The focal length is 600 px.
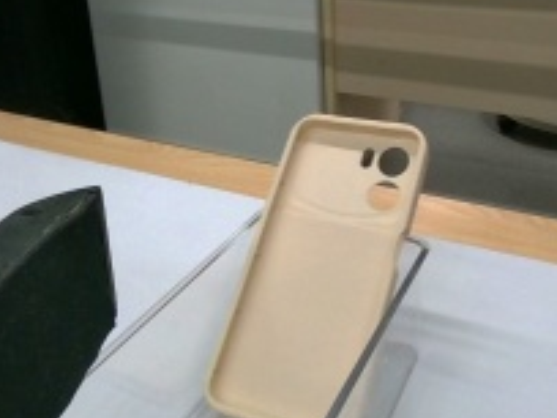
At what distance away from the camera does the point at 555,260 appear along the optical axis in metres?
0.427

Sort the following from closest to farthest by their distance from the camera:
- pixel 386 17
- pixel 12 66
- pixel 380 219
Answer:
pixel 380 219 → pixel 386 17 → pixel 12 66

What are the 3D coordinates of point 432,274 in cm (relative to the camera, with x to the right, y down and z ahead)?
(10.4, 4.4, 39.3)

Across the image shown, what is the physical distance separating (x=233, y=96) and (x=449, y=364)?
150.9 centimetres

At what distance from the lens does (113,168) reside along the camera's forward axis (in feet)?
1.878

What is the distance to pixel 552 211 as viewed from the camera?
159.1 cm

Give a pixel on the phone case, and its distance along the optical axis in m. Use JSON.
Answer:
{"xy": [318, 277], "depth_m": 0.310}

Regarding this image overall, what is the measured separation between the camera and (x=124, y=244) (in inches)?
17.93

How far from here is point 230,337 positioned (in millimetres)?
312

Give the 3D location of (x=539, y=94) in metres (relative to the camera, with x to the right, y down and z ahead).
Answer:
(0.615, -0.270, 1.330)

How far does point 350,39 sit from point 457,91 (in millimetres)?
308

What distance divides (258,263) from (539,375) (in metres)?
0.161

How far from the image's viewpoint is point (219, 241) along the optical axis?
1.470 ft

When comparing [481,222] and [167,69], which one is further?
[167,69]

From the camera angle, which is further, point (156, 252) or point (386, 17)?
point (386, 17)

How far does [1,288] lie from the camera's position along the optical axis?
0.227 ft

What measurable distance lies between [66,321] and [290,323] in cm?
23.0

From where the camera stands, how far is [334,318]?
11.76 inches
